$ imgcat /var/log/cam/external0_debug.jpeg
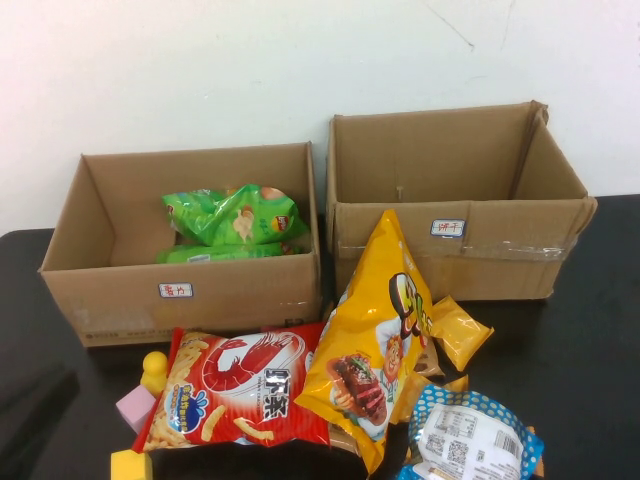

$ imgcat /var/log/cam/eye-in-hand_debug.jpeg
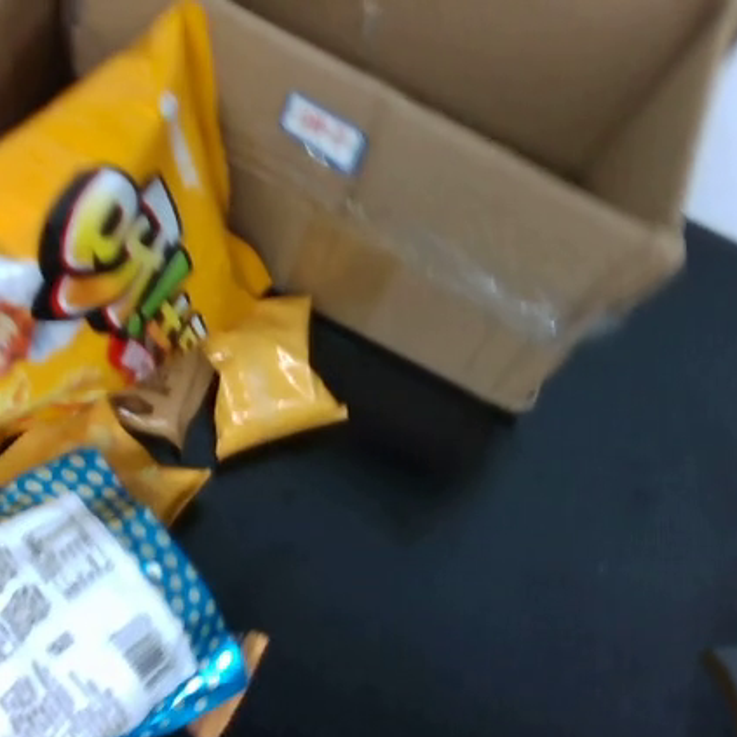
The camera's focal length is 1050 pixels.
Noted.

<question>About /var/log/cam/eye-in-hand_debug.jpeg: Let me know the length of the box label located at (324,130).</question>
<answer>1.7 inches</answer>
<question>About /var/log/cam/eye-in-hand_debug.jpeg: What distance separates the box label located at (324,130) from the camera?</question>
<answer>18.3 inches</answer>
